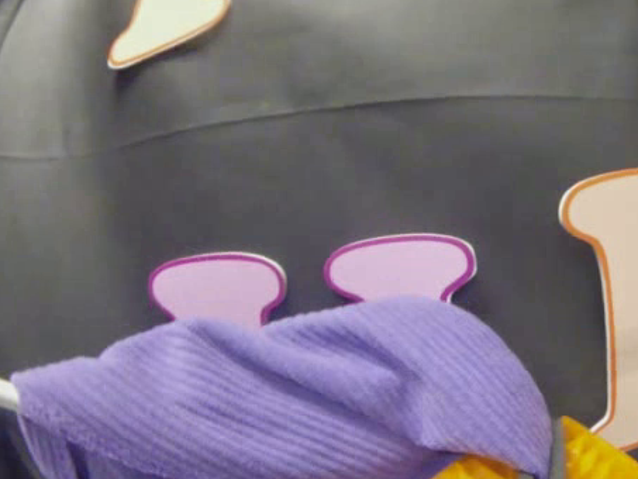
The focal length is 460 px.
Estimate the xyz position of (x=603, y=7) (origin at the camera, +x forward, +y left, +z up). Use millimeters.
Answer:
(351, -268, 290)

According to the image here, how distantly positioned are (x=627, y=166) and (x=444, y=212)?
17.6cm

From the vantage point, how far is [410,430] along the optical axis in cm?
11.7

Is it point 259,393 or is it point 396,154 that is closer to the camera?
point 259,393

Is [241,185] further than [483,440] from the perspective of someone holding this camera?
Yes

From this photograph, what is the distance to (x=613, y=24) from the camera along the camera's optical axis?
13.59 inches

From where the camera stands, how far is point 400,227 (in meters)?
0.378

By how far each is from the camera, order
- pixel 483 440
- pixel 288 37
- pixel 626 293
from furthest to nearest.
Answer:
pixel 288 37
pixel 626 293
pixel 483 440

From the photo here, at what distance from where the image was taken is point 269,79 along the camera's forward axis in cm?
41.3

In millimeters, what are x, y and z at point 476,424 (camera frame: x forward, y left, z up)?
(104, -37, -55)

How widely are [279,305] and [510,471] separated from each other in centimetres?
31.6

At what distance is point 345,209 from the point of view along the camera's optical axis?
39.0 cm

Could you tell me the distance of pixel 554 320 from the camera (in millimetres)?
342

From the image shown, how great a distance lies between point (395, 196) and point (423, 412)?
0.286 metres

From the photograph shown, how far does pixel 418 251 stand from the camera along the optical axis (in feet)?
1.222

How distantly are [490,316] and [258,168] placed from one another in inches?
10.00

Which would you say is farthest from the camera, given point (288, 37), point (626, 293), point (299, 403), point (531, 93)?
point (288, 37)

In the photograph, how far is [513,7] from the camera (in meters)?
0.373

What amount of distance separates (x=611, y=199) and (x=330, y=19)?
1.094 ft

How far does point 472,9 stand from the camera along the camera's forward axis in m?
0.381

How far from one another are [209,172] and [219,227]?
2.27 inches

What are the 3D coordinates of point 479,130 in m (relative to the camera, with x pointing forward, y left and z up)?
(0.363, -0.134, 0.109)

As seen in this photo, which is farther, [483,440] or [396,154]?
[396,154]
